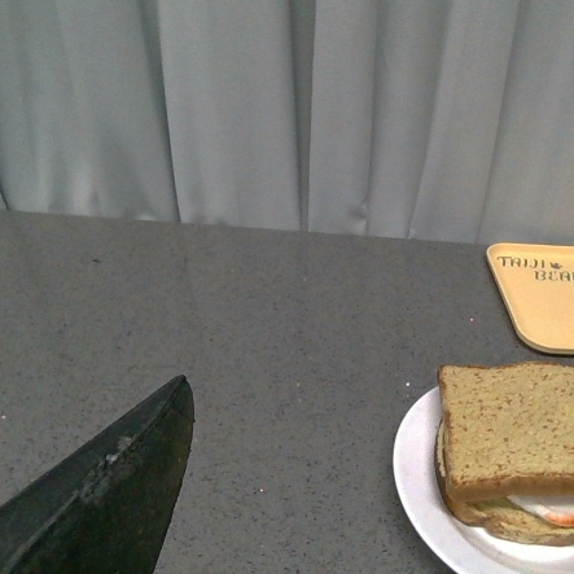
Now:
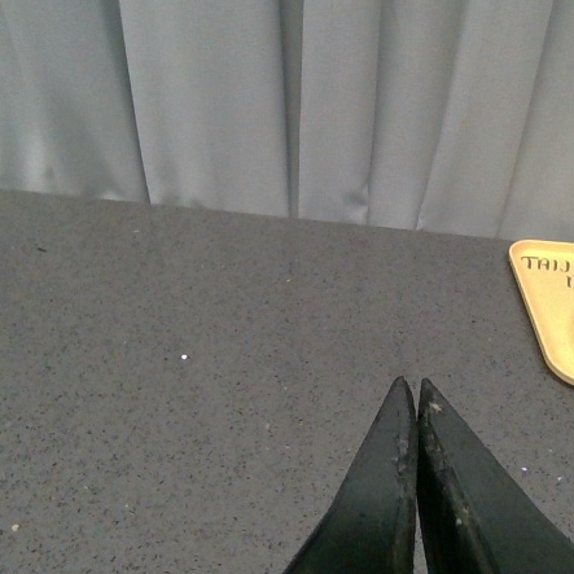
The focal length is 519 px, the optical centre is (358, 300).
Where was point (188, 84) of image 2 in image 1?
[217, 122]
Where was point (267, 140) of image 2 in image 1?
[282, 166]
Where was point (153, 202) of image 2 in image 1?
[183, 221]
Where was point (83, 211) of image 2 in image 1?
[125, 230]
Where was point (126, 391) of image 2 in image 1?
[184, 363]
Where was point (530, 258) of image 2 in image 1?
[504, 258]
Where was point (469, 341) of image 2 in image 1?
[455, 321]
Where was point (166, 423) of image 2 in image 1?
[219, 384]
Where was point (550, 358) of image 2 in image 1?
[521, 332]
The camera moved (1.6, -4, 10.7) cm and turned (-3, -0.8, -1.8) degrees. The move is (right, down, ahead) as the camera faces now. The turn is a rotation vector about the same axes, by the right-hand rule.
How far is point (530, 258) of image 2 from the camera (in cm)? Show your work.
Match in image 1: (504, 258)
Lens distortion: small
With the camera's turn undone = (504, 258) rotated by (3, 0.8, 1.8) degrees = (514, 235)
Parallax in y = 235 - 258 = -23 px
Pixels from centre = 235 - 300 = -65 px
Depth = (focal length * move down - pixels from centre * move ahead) / parallax = (519 * (-4) - (-65) * 10.7) / (-23) = (-2076 - (-695.5)) / (-23) = -1380.5 / (-23) = 60.0 cm
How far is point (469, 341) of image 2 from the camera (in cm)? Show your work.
Match in image 1: (455, 321)
Lens distortion: small
With the camera's turn undone = (455, 321) rotated by (3, 0.8, 1.8) degrees = (462, 297)
Parallax in y = 297 - 341 = -44 px
Pixels from centre = 297 - 300 = -3 px
Depth = (focal length * move down - pixels from centre * move ahead) / parallax = (519 * (-4) - (-3) * 10.7) / (-44) = (-2076 - (-32.1)) / (-44) = -2043.9 / (-44) = 46.5 cm
